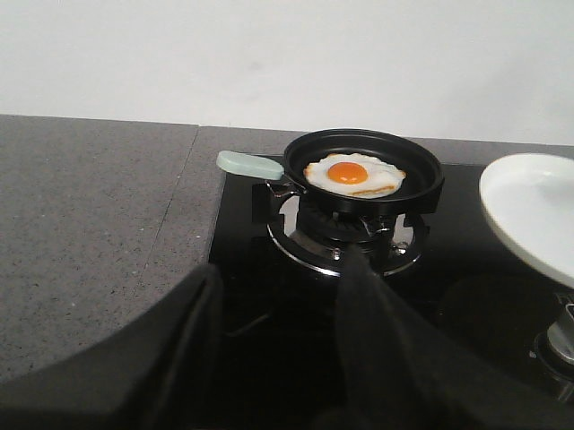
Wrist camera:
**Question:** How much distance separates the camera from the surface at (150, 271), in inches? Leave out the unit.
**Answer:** 16.9

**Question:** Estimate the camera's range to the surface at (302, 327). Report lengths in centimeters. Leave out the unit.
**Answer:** 38.1

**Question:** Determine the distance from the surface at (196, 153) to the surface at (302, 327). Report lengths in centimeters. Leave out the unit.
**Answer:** 34.5

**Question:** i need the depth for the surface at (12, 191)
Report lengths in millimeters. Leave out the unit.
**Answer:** 529

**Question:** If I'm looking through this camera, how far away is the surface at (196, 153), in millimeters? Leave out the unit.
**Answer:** 640

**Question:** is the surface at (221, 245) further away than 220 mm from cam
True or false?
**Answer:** True.

